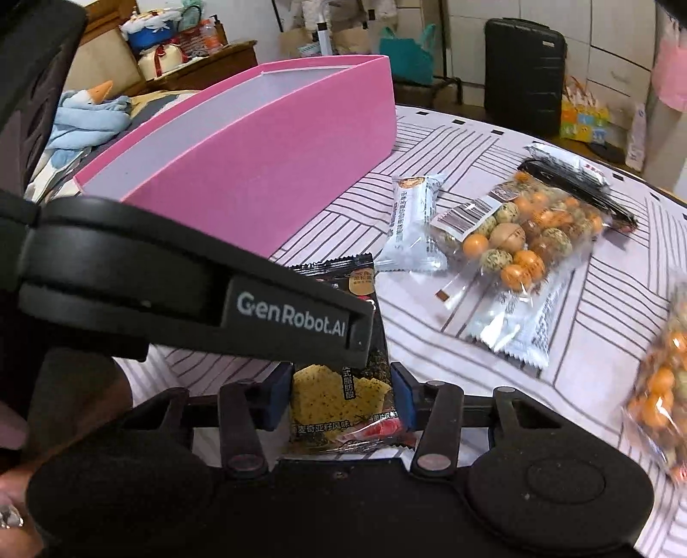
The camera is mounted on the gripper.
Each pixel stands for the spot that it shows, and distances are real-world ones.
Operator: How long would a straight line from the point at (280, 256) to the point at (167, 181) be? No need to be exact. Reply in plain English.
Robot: In the real scene, the point at (280, 256) and the point at (167, 181) are separated by 11 cm, point to point.
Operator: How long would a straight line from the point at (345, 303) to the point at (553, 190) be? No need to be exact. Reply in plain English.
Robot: In the real scene, the point at (345, 303) and the point at (553, 190) are separated by 21 cm, point to point.
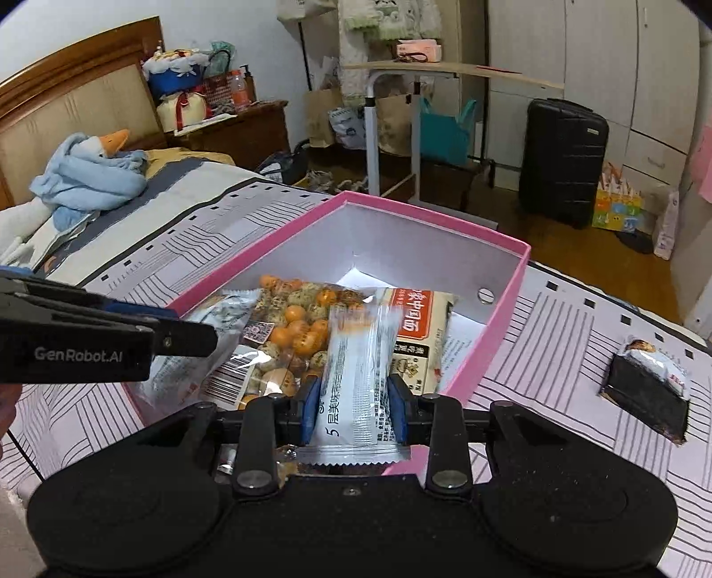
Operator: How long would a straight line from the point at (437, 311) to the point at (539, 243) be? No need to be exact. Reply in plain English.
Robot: In the real scene, the point at (437, 311) and the point at (539, 243) are separated by 112 cm, point to point.
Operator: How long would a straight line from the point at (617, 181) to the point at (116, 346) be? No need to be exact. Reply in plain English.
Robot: In the real scene, the point at (617, 181) and the point at (116, 346) are separated by 174 cm, point to point.
